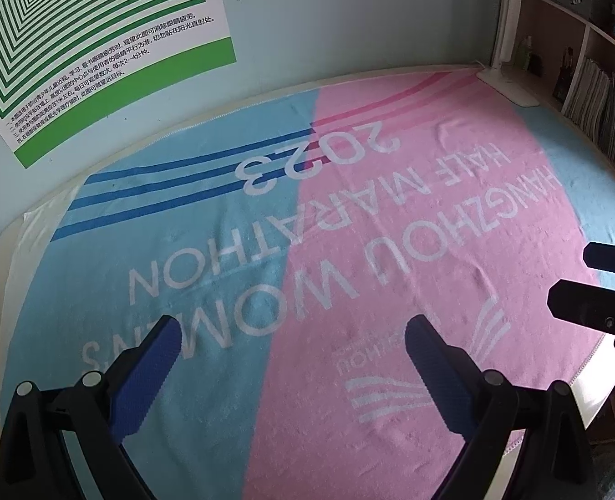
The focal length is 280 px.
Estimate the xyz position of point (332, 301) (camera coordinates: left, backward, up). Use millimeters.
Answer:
(-22, -246, -45)

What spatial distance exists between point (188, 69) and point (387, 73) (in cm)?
39.2

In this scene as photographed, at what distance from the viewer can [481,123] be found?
37.9cm

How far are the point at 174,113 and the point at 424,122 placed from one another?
43.4cm

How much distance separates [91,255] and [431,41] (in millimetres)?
789

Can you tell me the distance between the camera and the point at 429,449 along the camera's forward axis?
16.9cm

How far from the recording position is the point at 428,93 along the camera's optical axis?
434 mm

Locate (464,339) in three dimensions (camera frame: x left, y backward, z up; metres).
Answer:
(-0.141, -0.215, -0.079)

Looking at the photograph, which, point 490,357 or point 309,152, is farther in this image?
point 309,152

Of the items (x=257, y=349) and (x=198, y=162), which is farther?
(x=198, y=162)

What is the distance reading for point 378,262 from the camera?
0.862 feet

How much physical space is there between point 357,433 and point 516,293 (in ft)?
0.674

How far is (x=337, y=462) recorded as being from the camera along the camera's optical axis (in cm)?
17.2

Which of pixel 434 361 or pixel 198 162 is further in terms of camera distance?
pixel 198 162

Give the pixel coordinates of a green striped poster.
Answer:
(78, 52)

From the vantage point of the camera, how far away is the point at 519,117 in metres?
0.395

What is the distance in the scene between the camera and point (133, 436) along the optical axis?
0.595 ft

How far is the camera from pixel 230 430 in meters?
0.190
